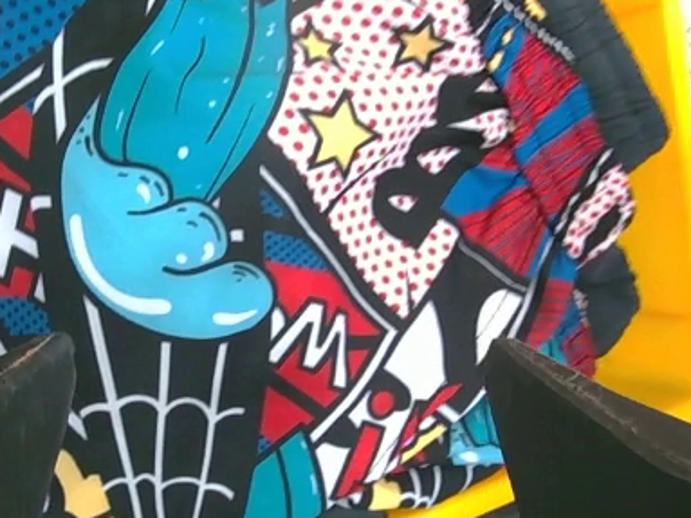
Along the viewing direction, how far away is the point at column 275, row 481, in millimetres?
around 232 millimetres
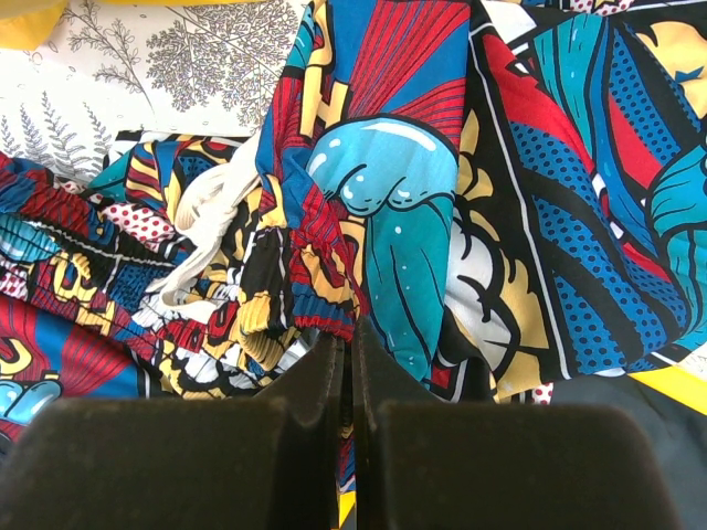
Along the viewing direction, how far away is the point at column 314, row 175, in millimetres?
around 165 millimetres
